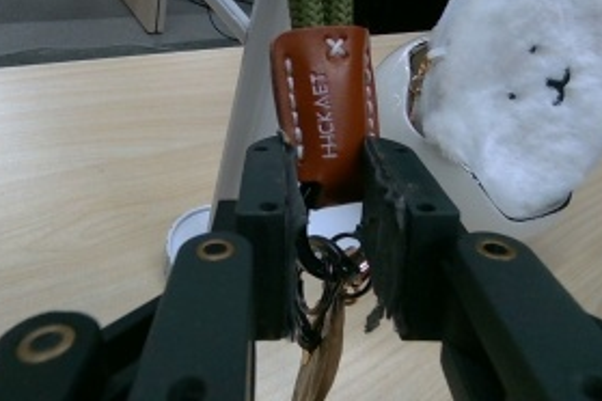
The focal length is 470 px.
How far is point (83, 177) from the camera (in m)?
0.277
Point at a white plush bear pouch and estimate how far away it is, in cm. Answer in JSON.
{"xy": [531, 44], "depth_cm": 24.1}
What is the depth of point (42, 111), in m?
0.312
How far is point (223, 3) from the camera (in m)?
0.165
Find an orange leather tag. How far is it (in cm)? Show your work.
Position in the image: (324, 98)
Edge pixels: (316, 28), (338, 204)
Apparent size = √((338 − 316)² + (204 − 28)²) = 177 px
True size ≈ 3.5 cm
Distance from the camera = focal length × true size ÷ apparent size = 470 × 3.5 ÷ 177 = 9.3 cm
